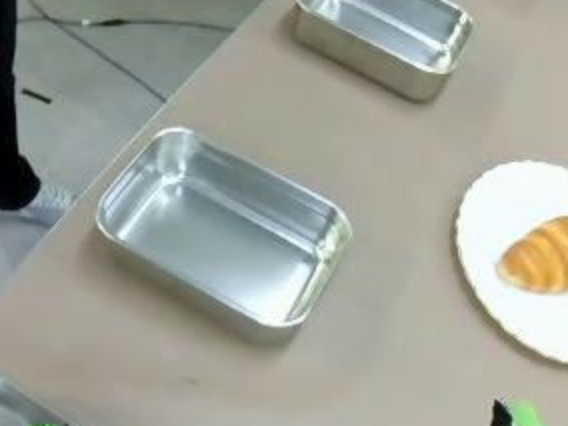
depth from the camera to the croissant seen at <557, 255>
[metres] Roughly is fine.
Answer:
Around 0.63 metres.
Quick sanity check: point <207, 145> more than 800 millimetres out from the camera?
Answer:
No.
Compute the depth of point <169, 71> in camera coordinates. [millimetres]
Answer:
Around 1950 millimetres.
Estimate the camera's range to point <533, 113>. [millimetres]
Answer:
Around 790 millimetres.
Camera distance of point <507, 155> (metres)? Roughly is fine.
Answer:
Around 0.74 metres.
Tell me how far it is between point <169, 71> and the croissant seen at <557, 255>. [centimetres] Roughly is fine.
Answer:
Around 149 centimetres.
